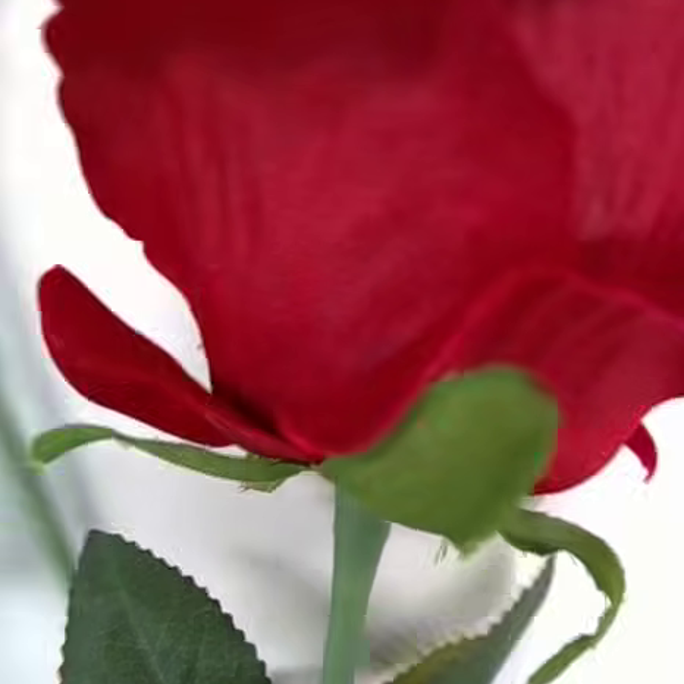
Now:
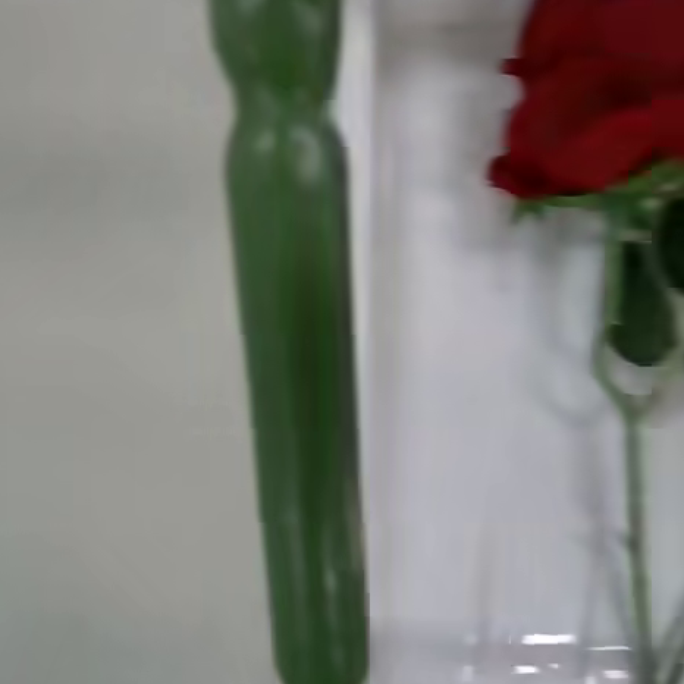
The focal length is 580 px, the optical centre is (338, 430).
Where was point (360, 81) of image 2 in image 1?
out of view
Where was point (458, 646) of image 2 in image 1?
out of view
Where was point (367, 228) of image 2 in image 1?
out of view
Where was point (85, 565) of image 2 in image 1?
out of view
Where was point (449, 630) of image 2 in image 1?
out of view
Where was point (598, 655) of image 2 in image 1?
out of view
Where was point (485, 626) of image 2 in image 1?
out of view
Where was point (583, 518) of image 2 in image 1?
out of view
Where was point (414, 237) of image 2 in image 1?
out of view
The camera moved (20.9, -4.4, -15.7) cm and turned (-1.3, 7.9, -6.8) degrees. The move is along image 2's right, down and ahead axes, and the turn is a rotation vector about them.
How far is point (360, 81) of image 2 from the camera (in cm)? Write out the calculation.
Match in image 1: out of view, so can't triangulate
Depth by eye ≈ 24.3 cm
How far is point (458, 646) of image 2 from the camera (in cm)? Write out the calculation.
Match in image 1: out of view, so can't triangulate
Depth by eye ≈ 27.6 cm
